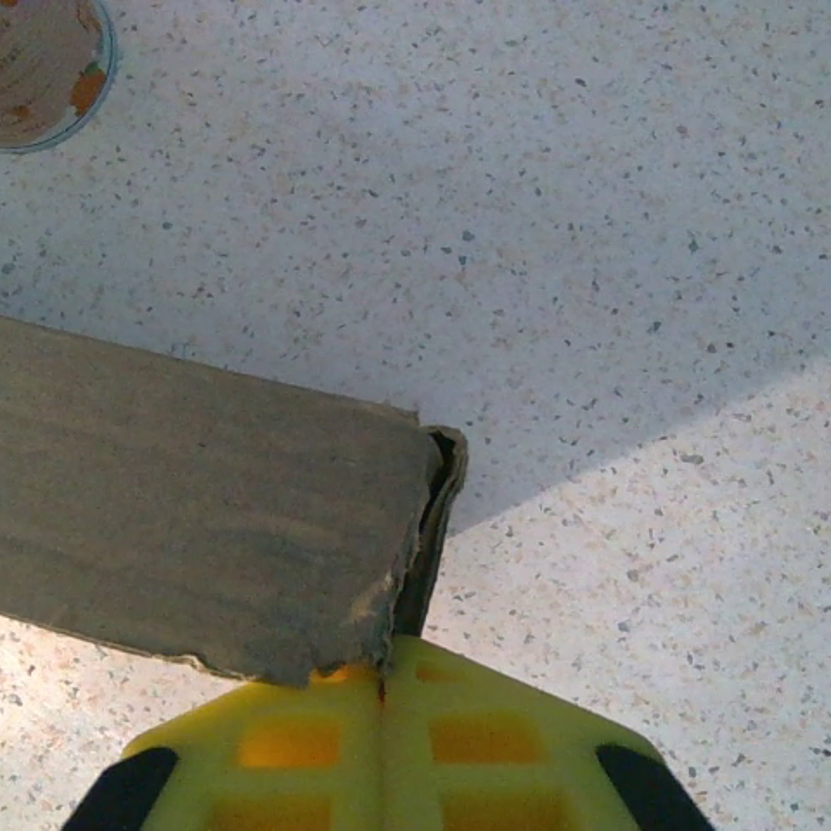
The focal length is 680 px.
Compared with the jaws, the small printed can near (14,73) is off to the left.
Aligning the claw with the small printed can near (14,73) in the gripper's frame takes 119 mm to the left and 78 mm up.
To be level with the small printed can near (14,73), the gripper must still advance 177 mm.
